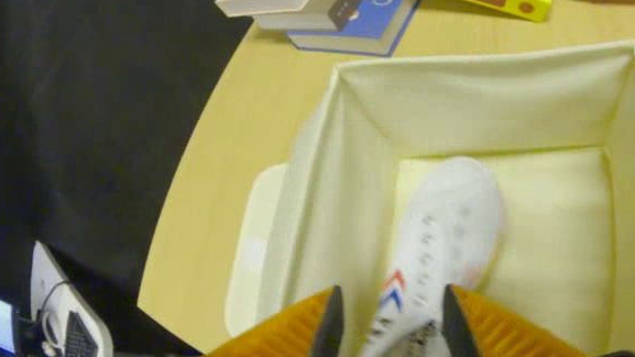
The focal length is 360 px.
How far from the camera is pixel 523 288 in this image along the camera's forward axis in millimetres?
228

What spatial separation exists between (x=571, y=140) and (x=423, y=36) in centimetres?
26.1

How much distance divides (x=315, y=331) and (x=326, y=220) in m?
0.098

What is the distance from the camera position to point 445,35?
38.7 centimetres

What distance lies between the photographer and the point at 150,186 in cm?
86.6

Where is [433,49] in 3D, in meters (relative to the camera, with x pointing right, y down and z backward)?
(0.136, -0.179, -0.387)

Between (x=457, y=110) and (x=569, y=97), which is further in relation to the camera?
(x=457, y=110)

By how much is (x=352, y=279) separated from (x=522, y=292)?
0.434 feet

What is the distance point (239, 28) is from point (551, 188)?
915 mm

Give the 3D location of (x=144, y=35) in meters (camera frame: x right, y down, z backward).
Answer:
(-0.442, -0.363, -0.717)

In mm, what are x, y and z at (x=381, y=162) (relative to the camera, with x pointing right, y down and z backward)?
(50, -15, -276)

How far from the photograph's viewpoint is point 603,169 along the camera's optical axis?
0.219m

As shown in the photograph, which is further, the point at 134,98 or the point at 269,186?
the point at 134,98

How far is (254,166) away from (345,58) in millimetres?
199

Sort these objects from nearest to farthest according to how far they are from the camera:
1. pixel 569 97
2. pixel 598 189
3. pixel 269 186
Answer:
pixel 569 97 → pixel 598 189 → pixel 269 186

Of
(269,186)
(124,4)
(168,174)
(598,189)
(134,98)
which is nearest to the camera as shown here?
(598,189)

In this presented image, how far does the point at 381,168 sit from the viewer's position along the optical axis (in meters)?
0.276

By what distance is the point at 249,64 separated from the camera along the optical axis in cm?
56.2

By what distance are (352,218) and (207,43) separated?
816mm

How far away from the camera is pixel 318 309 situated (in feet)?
0.434

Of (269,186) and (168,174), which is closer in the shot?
(269,186)

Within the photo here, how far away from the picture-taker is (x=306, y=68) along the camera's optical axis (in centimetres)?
47.7

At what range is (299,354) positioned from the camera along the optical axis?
98 mm
